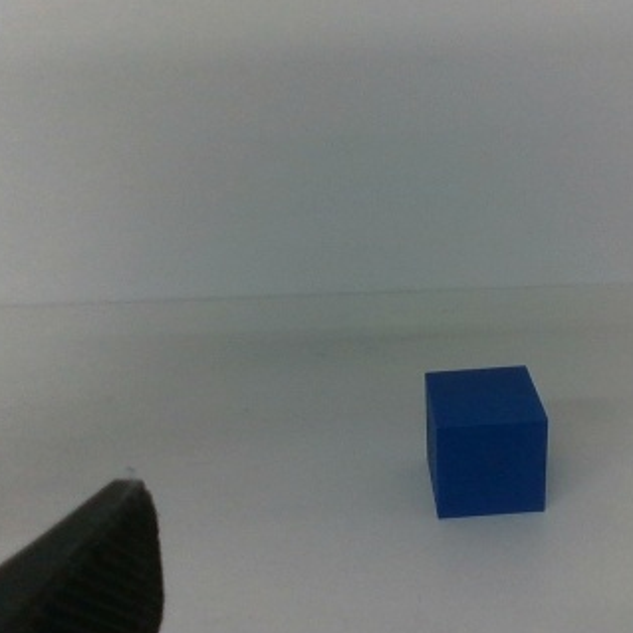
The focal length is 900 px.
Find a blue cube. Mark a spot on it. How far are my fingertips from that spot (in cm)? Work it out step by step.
Where the fingertips would meet: at (435, 546), depth ~ 11.9 cm
Blue cube: at (485, 441), depth ~ 39.5 cm
Ahead = object depth - fingertip depth = 39.5 - 11.9 = 27.6 cm
Right of the fingertips ~ 3.7 cm
Down from the fingertips ~ 2.7 cm
Total distance = sqrt(ahead**2 + right**2 + down**2) = sqrt(27.6**2 + 3.7**2 + 2.7**2) = 28.0 cm
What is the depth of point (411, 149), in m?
0.625
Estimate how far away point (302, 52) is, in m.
0.595
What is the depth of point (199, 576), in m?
0.389
